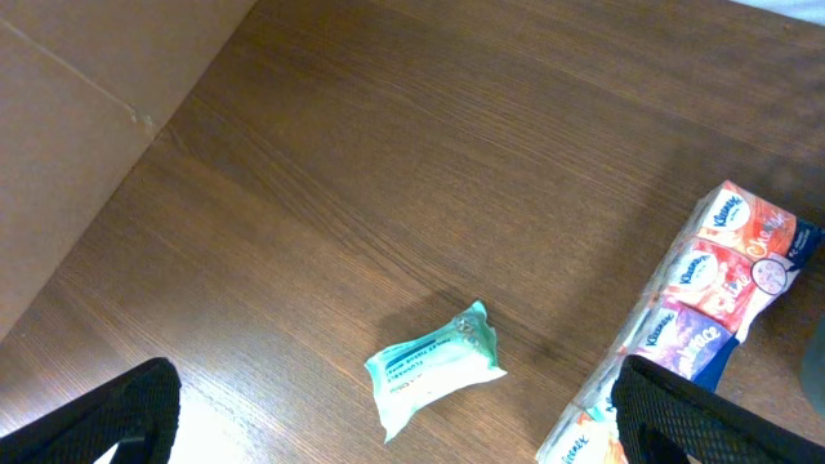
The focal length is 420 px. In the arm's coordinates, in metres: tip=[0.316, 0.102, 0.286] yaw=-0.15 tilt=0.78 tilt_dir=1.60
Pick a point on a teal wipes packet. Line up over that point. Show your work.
Teal wipes packet: pixel (428, 366)
Where the gripper would land: (467, 371)
Gap right in the picture ≈ -0.032 m
Gap up in the picture ≈ 0.003 m
Picture right, in the arm's axes = (cos(yaw), sin(yaw)) = (cos(-0.15), sin(-0.15)) = (0.989, -0.149)
Picture up, in the arm's axes = (-sin(yaw), cos(yaw)) = (0.149, 0.989)
Move = gap right * picture right + gap up * picture up = -0.032 * (0.989, -0.149) + 0.003 * (0.149, 0.989) = (-0.031, 0.008) m
Target = tip + move = (0.316, 0.102) + (-0.031, 0.008) = (0.285, 0.110) m
Length of the move = sqrt((-0.031)^2 + 0.008^2) = 0.032 m
Already lined up (within 0.02 m)? 0.032 >= 0.02, so no
